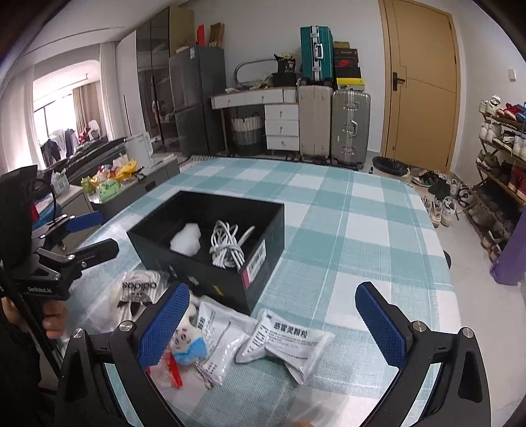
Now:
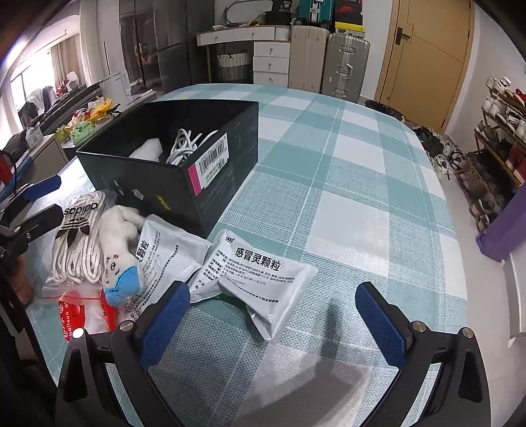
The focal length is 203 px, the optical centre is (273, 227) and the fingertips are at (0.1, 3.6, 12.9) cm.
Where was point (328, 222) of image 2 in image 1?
[342, 298]
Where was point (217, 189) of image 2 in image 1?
[258, 279]
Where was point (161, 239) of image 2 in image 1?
[216, 316]
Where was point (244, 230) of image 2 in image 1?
[279, 308]
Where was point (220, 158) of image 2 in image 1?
[261, 258]
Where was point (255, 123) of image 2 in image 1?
[282, 221]
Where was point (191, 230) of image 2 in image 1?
[240, 310]
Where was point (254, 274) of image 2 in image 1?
[289, 341]
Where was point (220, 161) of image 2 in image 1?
[261, 260]
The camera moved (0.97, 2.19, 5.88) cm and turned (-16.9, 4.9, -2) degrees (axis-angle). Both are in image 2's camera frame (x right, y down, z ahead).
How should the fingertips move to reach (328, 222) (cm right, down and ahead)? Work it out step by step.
In image 1: (342, 298)
Lens distortion: too large to triangulate
Estimated depth: about 17.6 cm
Right of the camera = (x - centre x) * depth / focal length = (328 - 273) * 17.6 / 203 = 4.8 cm
Down from the camera = (y - centre y) * depth / focal length = (222 - 227) * 17.6 / 203 = -0.4 cm
From the fingertips = (right, down, depth) - fingertips = (4.8, -0.4, 17.6) - (0.1, 3.6, 12.9) = (4.7, -4.0, 4.7) cm
If I closed now, would that point be between the fingertips? no
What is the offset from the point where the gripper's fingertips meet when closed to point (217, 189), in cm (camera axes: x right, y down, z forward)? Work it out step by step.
In image 1: (258, 279)
Lens distortion: too large to triangulate
Estimated depth: about 15.3 cm
Right of the camera: about -4.3 cm
Down from the camera: about -3.0 cm
From the fingertips = (right, down, depth) - fingertips = (-4.3, -3.0, 15.3) - (0.1, 3.6, 12.9) = (-4.4, -6.6, 2.4) cm
If I closed now, would that point be between the fingertips? no
